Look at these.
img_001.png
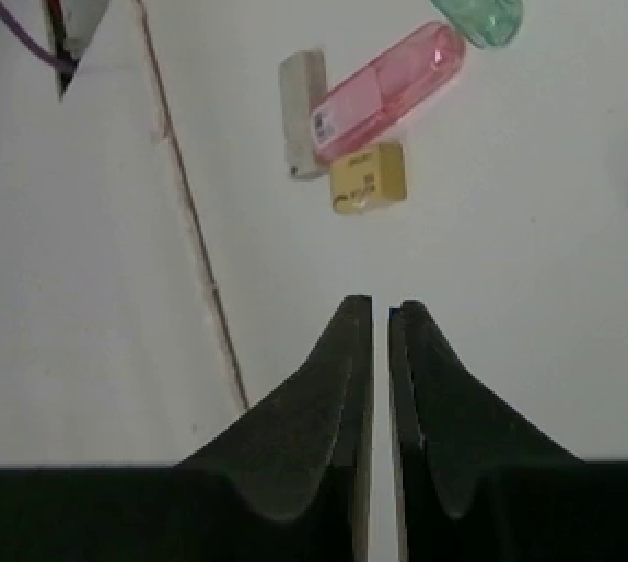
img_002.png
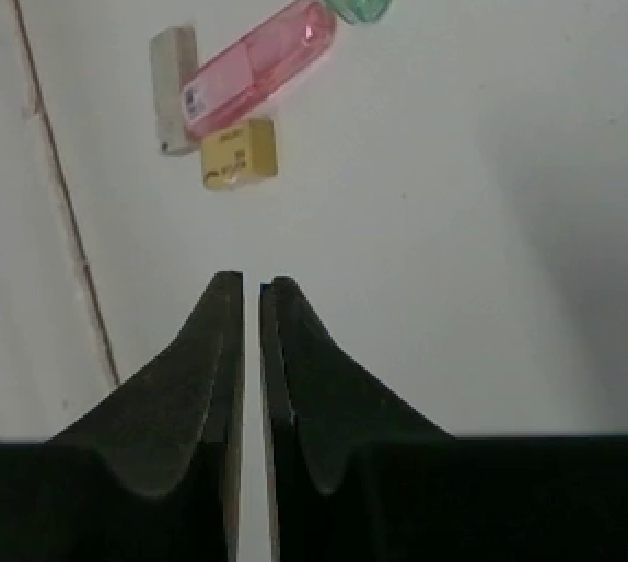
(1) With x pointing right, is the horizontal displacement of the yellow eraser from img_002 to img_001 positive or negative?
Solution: Positive.
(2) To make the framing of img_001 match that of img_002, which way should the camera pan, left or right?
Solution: Right.
